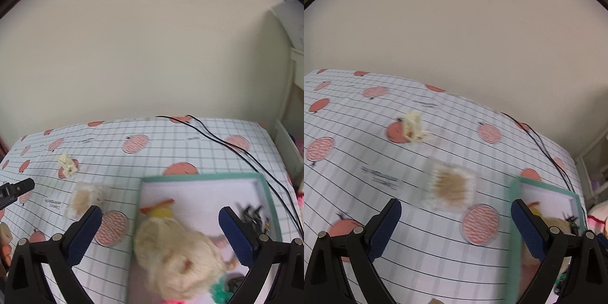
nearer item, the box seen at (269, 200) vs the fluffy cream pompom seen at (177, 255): the fluffy cream pompom
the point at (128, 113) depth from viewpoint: 50.0 cm
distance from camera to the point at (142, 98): 45.3 cm
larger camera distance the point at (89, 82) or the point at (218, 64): the point at (89, 82)
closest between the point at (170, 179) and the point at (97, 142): the point at (170, 179)
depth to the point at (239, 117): 41.8 cm
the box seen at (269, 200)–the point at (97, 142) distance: 44.0 cm
